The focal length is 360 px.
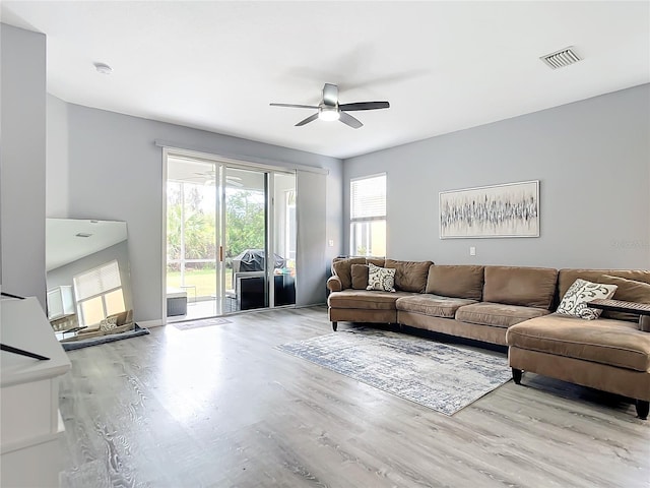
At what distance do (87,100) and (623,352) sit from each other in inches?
220

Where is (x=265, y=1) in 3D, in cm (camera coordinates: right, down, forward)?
(-40, -162, 243)

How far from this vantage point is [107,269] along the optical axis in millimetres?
4527

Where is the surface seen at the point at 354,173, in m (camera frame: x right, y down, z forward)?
(0.57, -1.34, 6.90)

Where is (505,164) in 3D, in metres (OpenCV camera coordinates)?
(2.36, -1.04, 4.78)

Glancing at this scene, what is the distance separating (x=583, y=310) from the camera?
3.27 m

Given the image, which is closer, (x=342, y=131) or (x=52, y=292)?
(x=52, y=292)

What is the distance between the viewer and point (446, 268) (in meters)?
4.92

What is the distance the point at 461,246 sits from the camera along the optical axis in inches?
206

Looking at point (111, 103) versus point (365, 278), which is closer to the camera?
point (111, 103)

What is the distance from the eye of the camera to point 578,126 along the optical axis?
414cm

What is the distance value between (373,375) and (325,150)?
4357 mm

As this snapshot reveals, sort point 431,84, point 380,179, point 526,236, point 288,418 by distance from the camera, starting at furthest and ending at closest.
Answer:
1. point 380,179
2. point 526,236
3. point 431,84
4. point 288,418

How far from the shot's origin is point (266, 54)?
3.12 m

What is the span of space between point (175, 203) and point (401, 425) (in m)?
4.80

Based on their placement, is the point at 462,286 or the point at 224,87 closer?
the point at 224,87

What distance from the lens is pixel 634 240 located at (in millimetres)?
3762

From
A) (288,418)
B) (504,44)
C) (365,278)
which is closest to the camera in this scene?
(288,418)

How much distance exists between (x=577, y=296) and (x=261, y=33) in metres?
3.59

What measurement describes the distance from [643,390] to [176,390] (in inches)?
128

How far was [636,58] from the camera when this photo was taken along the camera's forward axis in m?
3.18

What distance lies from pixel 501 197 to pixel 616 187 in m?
1.21

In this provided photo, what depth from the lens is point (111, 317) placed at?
4473mm
